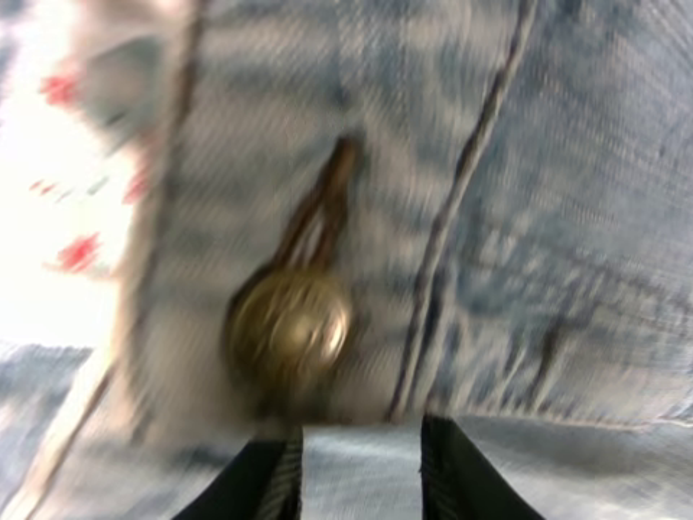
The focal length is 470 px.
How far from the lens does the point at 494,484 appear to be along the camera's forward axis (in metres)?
0.06

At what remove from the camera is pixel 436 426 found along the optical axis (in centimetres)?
8.1

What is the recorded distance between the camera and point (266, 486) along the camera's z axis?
66 millimetres

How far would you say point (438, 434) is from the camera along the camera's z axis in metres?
0.08

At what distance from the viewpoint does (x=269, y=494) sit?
0.07 metres
